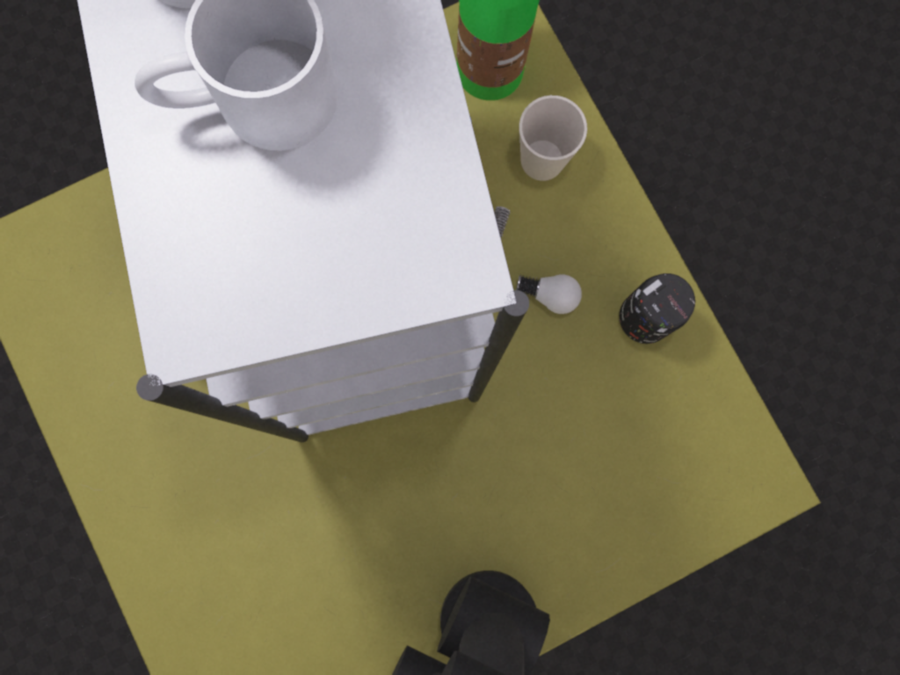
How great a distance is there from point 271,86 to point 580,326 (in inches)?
25.97

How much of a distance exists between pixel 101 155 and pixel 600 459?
4.209ft

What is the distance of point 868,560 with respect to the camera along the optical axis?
5.749ft

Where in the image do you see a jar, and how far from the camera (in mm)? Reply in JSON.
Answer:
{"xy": [656, 308], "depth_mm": 1011}

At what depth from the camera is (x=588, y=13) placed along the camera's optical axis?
6.298ft

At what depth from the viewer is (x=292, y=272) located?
0.525 m

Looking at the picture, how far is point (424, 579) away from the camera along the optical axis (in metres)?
1.075

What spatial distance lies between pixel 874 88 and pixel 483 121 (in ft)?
3.779

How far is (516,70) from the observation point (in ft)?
3.630

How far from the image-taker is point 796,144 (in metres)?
1.881

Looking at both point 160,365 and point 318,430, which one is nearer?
point 160,365

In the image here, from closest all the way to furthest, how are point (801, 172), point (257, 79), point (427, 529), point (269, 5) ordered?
point (269, 5)
point (257, 79)
point (427, 529)
point (801, 172)

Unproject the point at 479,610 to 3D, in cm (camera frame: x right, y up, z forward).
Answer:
(3.1, -28.4, 94.2)

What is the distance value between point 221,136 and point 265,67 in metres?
0.049

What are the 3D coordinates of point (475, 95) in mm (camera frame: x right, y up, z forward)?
(32, 311, 1164)

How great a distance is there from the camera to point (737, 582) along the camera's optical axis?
1742mm

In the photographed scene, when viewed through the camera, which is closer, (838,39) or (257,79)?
(257,79)

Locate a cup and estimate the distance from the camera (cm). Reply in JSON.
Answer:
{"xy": [550, 135], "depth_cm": 114.3}

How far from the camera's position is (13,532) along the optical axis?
68.37 inches
